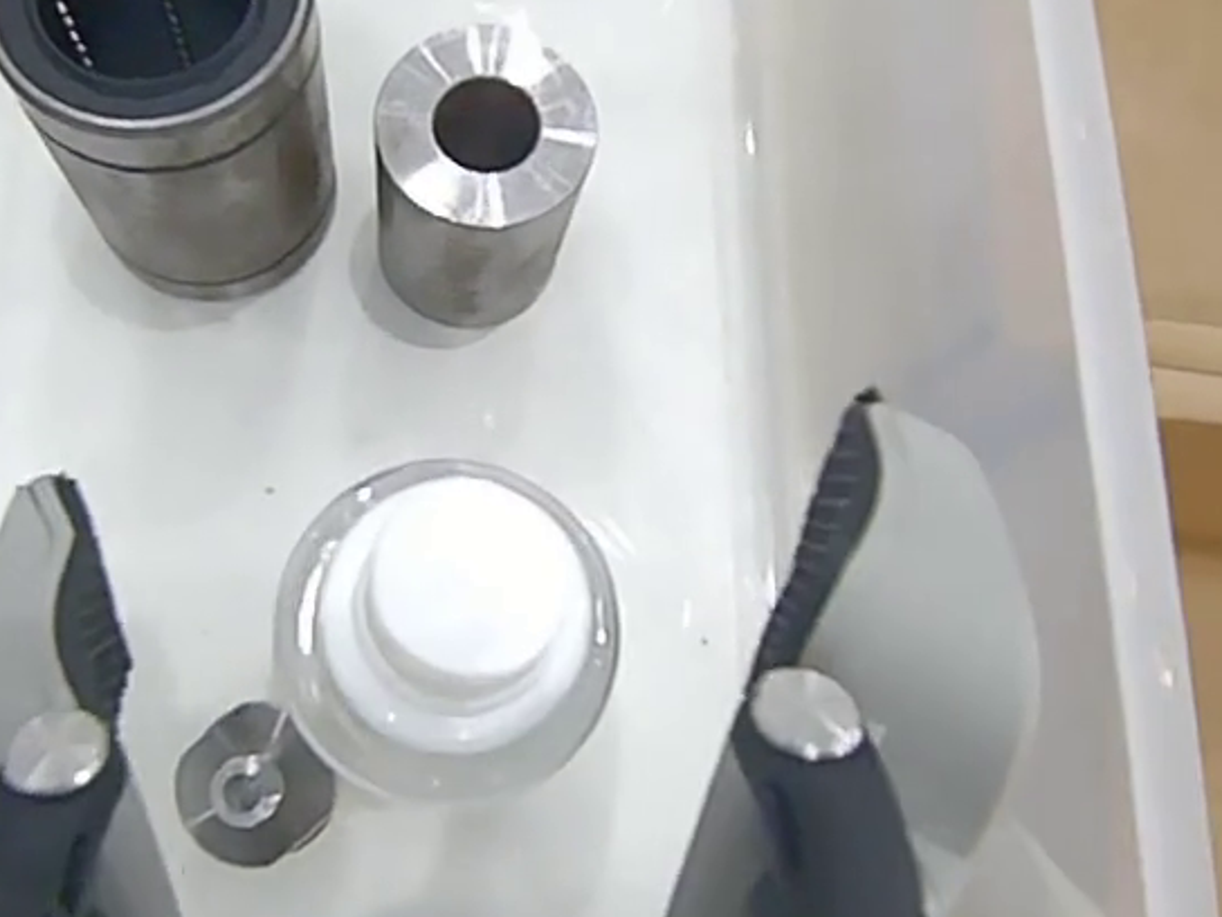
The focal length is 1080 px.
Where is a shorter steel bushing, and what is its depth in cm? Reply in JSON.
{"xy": [486, 207], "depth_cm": 18.2}
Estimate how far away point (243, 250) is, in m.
0.208
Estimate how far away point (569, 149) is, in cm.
18.3
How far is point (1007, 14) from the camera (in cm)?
14.8
